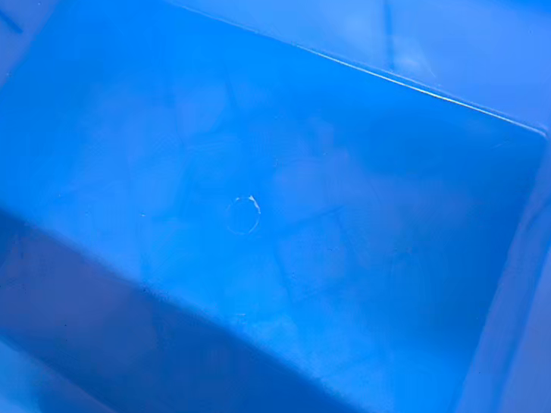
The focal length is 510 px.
[request] Does the gap between the lens and the spot at pixel (517, 352) exceed 230 millimetres?
[reply] No
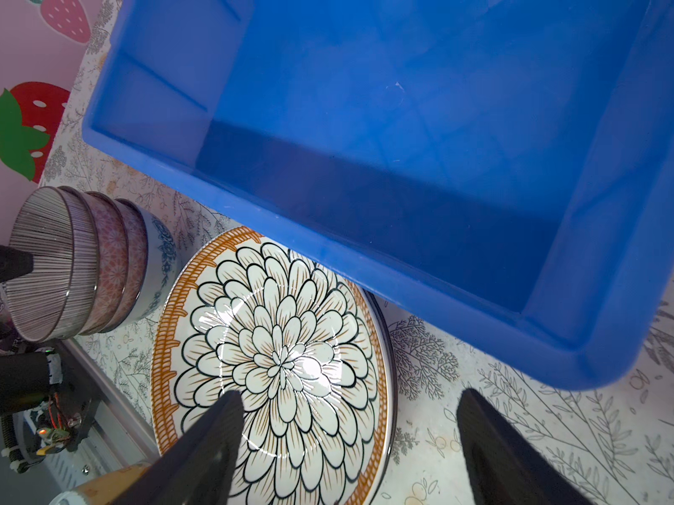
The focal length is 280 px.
[request] Does the gap between the lens and the petal-patterned round plate near (284, 349) exceed 100 millimetres?
[reply] Yes
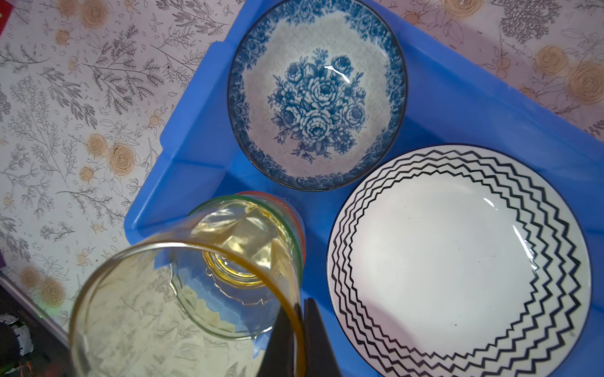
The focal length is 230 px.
[request] Does the gap between the lens and the zigzag-rimmed white plate near (452, 267) exceed 500 millimetres?
[reply] No
